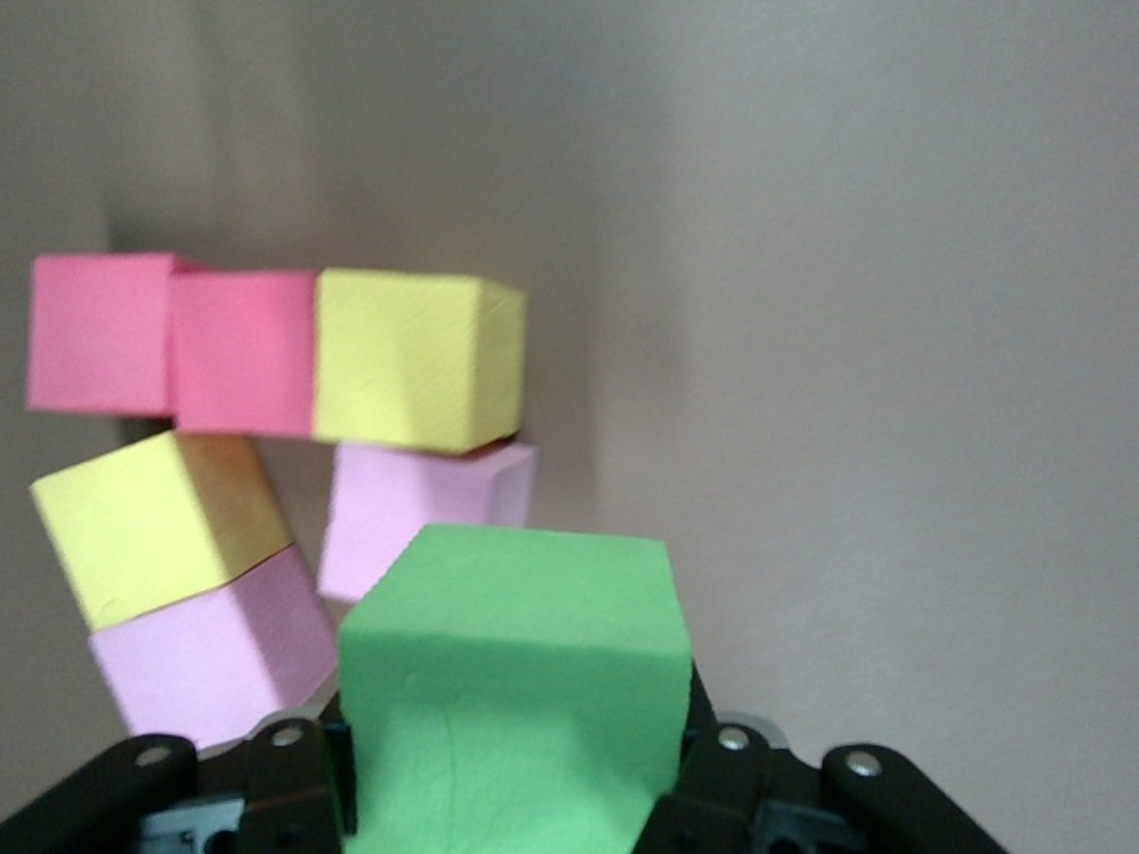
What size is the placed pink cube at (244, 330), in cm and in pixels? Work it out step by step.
Actual size ~ 5.9 cm
Opposite edges: (244, 273), (244, 433)
Apparent size = 433 - 273 = 160 px
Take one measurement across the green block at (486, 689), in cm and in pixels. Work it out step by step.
Actual size ~ 5.9 cm
Opposite edges: (342, 689), (687, 689)
Apparent size = 687 - 342 = 345 px
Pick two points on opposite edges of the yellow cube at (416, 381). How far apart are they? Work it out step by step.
Actual size ~ 5.9 cm
Opposite edges: (412, 447), (423, 276)
Apparent size = sqrt((423 - 412)**2 + (447 - 276)**2) = 171 px
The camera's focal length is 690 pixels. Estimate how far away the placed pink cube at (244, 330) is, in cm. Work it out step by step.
Distance = focal length * actual size / apparent size = 690 * 5.9 / 160 = 25.4 cm
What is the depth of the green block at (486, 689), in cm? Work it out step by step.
Distance = focal length * actual size / apparent size = 690 * 5.9 / 345 = 11.8 cm
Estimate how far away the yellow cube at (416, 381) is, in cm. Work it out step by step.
Distance = focal length * actual size / apparent size = 690 * 5.9 / 171 = 23.8 cm
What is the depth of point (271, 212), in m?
0.31
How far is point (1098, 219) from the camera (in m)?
0.25
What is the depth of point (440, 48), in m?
0.28
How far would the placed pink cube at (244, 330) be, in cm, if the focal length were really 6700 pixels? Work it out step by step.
Distance = focal length * actual size / apparent size = 6700 * 5.9 / 160 = 247.1 cm
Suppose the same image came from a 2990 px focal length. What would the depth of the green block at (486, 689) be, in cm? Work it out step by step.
Distance = focal length * actual size / apparent size = 2990 * 5.9 / 345 = 51.1 cm
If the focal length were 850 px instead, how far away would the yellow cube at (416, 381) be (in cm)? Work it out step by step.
Distance = focal length * actual size / apparent size = 850 * 5.9 / 171 = 29.3 cm
